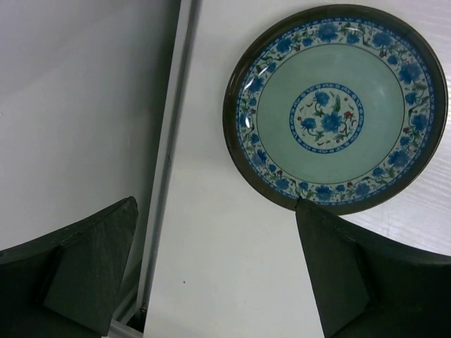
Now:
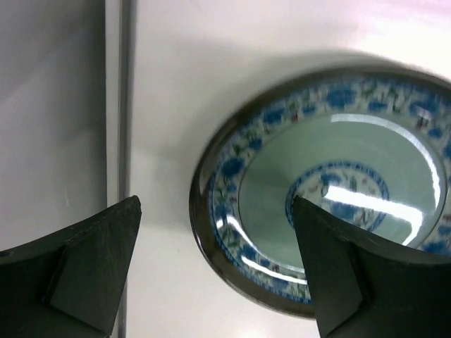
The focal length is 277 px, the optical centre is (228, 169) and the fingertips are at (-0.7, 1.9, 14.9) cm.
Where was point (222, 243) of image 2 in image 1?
[242, 144]
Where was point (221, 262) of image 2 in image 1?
[240, 158]
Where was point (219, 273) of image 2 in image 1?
[238, 167]
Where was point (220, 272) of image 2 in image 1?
[238, 167]
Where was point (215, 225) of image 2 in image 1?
[238, 129]
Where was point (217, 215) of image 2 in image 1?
[241, 121]
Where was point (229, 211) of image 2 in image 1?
[249, 119]
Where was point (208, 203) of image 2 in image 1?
[236, 110]
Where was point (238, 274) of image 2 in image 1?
[251, 172]
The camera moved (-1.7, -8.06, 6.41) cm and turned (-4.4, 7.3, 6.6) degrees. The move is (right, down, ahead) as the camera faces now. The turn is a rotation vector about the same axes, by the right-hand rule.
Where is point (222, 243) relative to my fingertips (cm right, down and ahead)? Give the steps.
Same point in image 1: (242, 144)
Lens distortion: small
With the camera's turn undone = (242, 144) rotated by (4.4, -7.3, -6.6) degrees = (202, 123)
Parallax in y = 123 - 243 = -120 px
Pixels from centre = 123 - 169 = -46 px
Depth = (focal length * move down - pixels from centre * move ahead) / parallax = (277 * (-8.06) - (-46) * 6.41) / (-120) = (-2232.62 - (-294.86)) / (-120) = -1937.76 / (-120) = 16.1 cm
Right of the camera = (x - centre x) * depth / focal length = (222 - 228) * 16.1 / 277 = -0.3 cm
Down from the camera = (y - centre y) * depth / focal length = (243 - 169) * 16.1 / 277 = 4.3 cm
Offset = (right, down, depth) - fingertips = (-0.3, 4.3, 16.1) - (-0.7, 1.9, 14.9) = (0.4, 2.4, 1.2) cm
Between the fingers? no
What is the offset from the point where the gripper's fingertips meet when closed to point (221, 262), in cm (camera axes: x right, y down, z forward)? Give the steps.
Same point in image 1: (240, 158)
Lens distortion: small
With the camera's turn undone = (240, 158) rotated by (4.4, -7.3, -6.6) degrees = (202, 137)
Parallax in y = 137 - 262 = -125 px
Pixels from centre = 137 - 169 = -32 px
Depth = (focal length * move down - pixels from centre * move ahead) / parallax = (277 * (-8.06) - (-32) * 6.41) / (-125) = (-2232.62 - (-205.12)) / (-125) = -2027.5 / (-125) = 16.2 cm
Right of the camera = (x - centre x) * depth / focal length = (221 - 228) * 16.2 / 277 = -0.4 cm
Down from the camera = (y - centre y) * depth / focal length = (262 - 169) * 16.2 / 277 = 5.4 cm
Offset = (right, down, depth) - fingertips = (-0.4, 5.4, 16.2) - (-0.7, 1.9, 14.9) = (0.3, 3.5, 1.3) cm
Between the fingers? no
